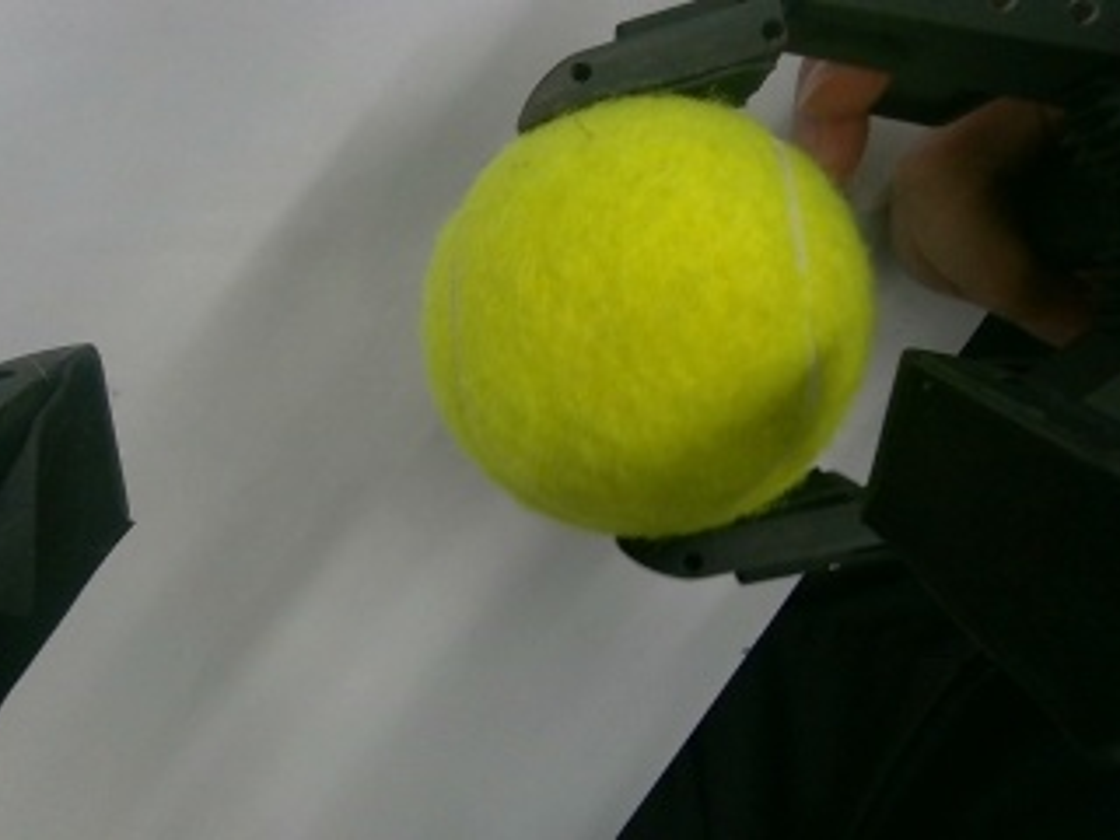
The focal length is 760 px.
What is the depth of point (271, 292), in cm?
18.1
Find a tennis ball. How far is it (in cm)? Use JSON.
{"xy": [649, 306], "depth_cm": 9.2}
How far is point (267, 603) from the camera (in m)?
0.19
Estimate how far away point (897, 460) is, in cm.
8.9
